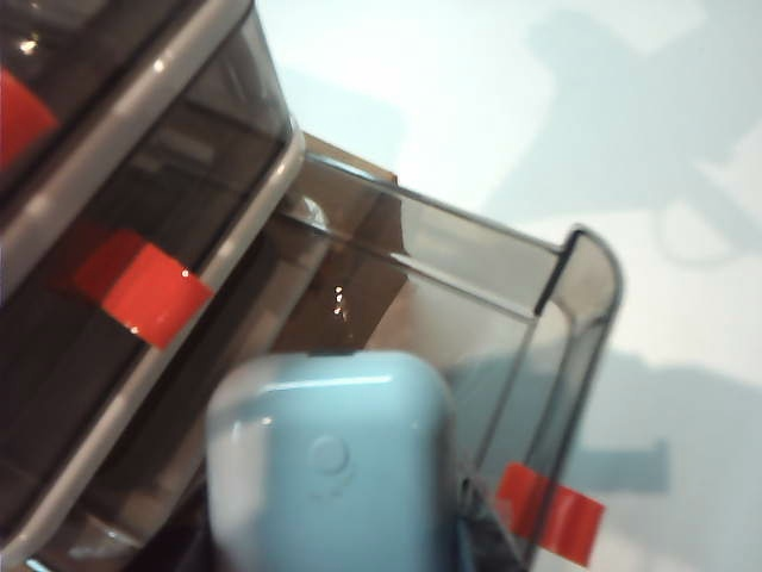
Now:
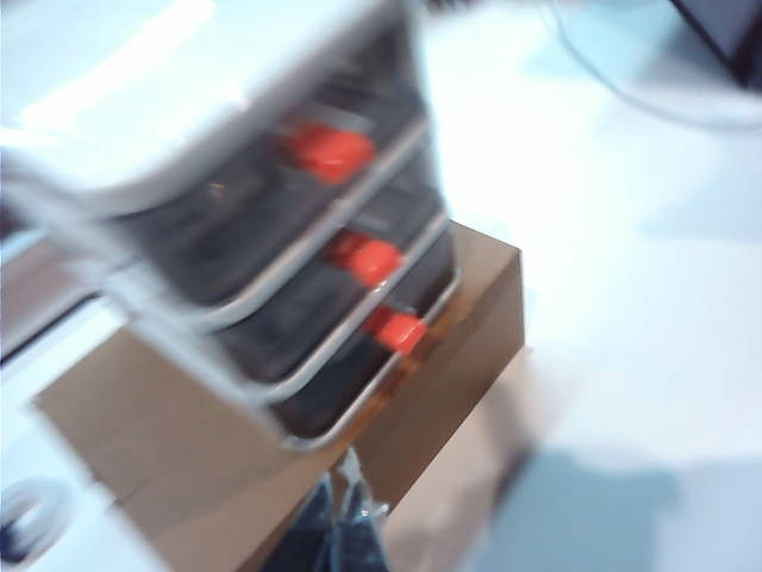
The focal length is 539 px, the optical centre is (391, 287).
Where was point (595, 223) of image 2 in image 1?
[503, 108]
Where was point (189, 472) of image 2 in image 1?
out of view
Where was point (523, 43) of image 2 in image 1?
out of view
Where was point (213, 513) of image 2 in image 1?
out of view
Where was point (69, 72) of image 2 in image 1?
out of view
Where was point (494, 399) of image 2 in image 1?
hidden
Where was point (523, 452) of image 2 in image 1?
hidden
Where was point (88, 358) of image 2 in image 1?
out of view
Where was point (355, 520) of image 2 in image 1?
on the gripper
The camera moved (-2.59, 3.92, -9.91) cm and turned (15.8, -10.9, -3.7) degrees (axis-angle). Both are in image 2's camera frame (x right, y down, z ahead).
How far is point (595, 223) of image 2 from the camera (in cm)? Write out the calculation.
Match in image 1: (503, 108)
Lens distortion: small
Without the rotation = (503, 108) rotated by (-15.8, 10.9, 3.7) degrees = (614, 268)
Disparity in y = 268 - 223 = 45 px
Pixels from centre = 268 - 287 = -19 px
Depth = (focal length × move down - pixels from centre × move ahead) / disparity = (539 × 3.92 - (-19) × (-9.91)) / 45 = (2112.88 - 188.29) / 45 = 1924.59 / 45 = 42.8 cm
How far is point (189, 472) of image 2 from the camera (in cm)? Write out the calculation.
Match in image 1: out of view, so can't triangulate
Depth ≈ 25.4 cm
